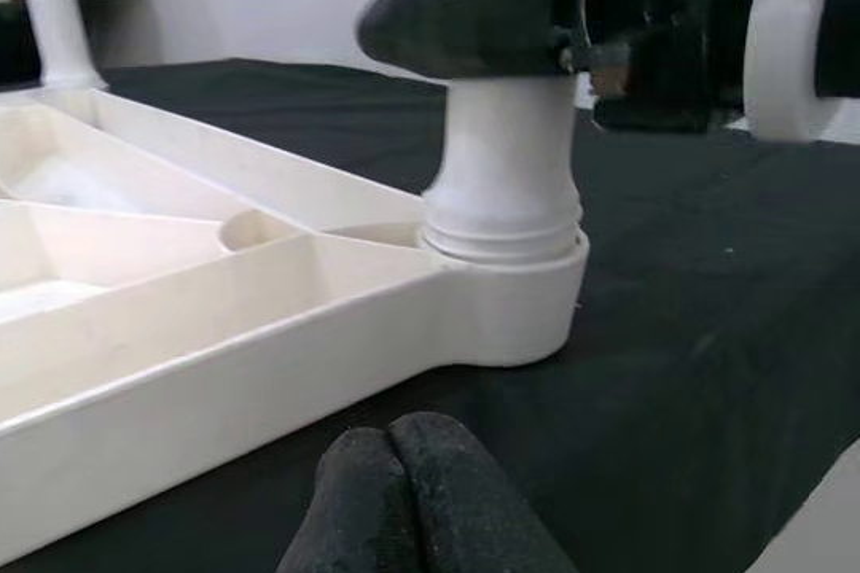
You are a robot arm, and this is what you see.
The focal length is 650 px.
> How wide must the gripper open to fit around the smooth white tube at (504, 201)? Use a full sentence.
Width-wise, the smooth white tube at (504, 201) comes in at 0.037 m.
> distance from camera to the smooth white tube at (504, 201)? Use a full sentence.
Seen from the camera, the smooth white tube at (504, 201) lies at a depth of 0.181 m.
